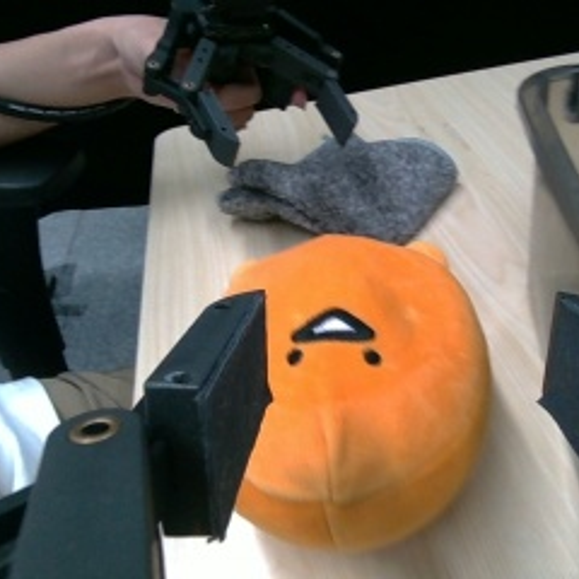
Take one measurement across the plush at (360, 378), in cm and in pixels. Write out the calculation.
Physical size ≈ 12.2 cm
Endpoints: (354, 238), (368, 549)
Apparent size = √((368 - 354)² + (549 - 238)²) = 311 px
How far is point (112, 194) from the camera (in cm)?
136.2
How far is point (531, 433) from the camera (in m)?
0.262
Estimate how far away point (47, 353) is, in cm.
55.9
